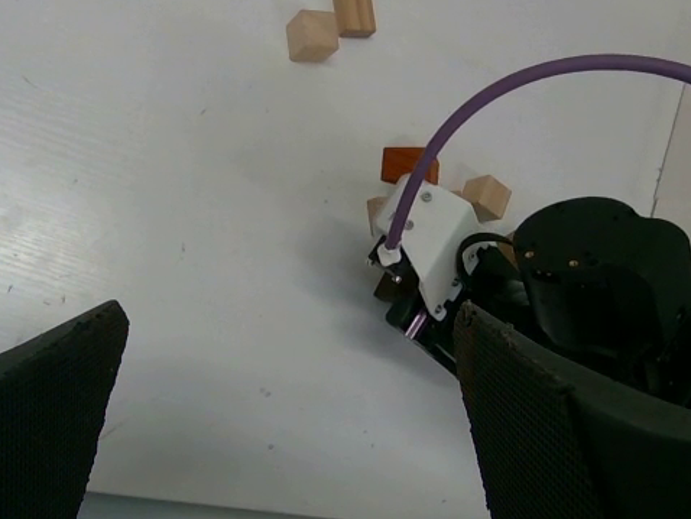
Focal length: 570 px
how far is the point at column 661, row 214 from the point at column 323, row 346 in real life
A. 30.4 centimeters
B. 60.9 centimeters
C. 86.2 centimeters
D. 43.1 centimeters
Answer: D
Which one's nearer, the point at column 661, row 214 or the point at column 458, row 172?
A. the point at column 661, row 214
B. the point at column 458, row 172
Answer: B
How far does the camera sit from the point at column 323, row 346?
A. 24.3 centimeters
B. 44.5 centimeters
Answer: B
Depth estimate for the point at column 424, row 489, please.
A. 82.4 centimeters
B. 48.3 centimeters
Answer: B
